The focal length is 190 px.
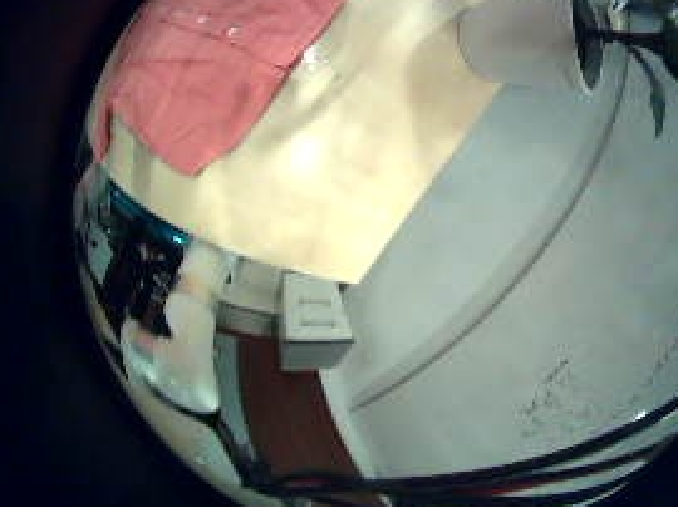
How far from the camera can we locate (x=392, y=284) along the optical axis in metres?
1.036

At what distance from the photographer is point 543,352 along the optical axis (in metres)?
0.336

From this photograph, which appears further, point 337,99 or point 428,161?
point 428,161

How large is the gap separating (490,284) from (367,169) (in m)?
0.620

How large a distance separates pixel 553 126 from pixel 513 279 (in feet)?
2.134

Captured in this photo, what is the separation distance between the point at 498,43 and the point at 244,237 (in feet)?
1.707

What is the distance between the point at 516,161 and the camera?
449 millimetres

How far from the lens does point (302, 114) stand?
232 mm

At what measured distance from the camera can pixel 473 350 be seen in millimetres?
570

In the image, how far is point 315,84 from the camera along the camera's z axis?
204 millimetres

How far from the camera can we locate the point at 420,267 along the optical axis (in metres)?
0.870

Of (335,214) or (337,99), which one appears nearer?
(337,99)

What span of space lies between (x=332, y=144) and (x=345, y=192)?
8.6cm

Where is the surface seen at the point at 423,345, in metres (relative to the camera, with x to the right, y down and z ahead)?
(0.350, 0.444, 0.797)

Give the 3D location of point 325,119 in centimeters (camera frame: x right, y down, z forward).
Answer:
(-3.4, -19.0, 23.9)

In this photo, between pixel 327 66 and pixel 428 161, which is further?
pixel 428 161

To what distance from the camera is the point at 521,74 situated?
0.317 ft

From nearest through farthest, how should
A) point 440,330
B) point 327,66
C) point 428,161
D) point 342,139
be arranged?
point 327,66 → point 342,139 → point 428,161 → point 440,330

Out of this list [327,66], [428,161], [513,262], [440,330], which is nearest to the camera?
[327,66]

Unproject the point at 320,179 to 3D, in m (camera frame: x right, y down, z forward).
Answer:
(-0.036, -0.118, 0.303)

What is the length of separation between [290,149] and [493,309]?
2.481ft

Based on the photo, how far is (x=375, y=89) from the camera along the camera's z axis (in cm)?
21.0

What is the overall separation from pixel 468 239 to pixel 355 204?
1.905ft
